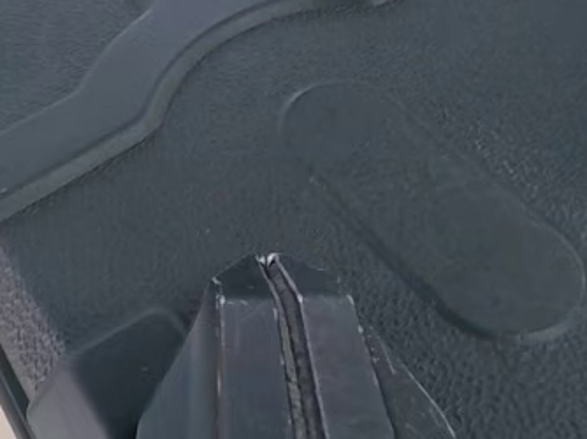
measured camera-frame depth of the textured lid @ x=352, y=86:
0.136 m.
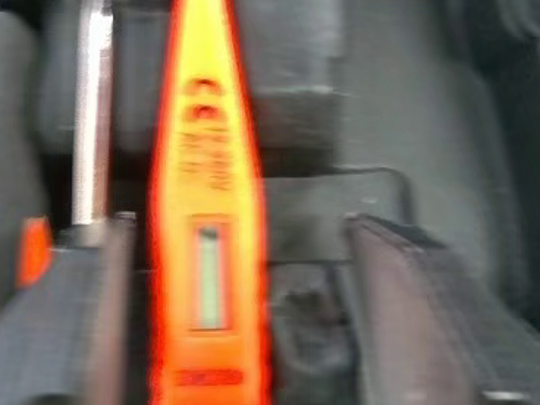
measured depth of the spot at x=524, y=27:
0.115 m.
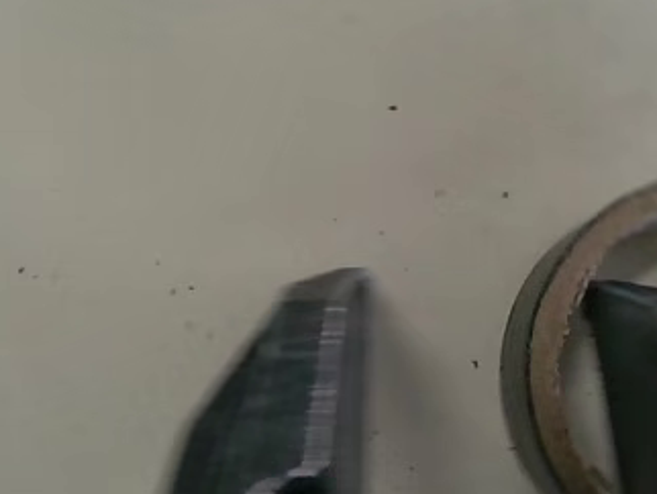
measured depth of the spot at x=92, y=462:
0.109 m.
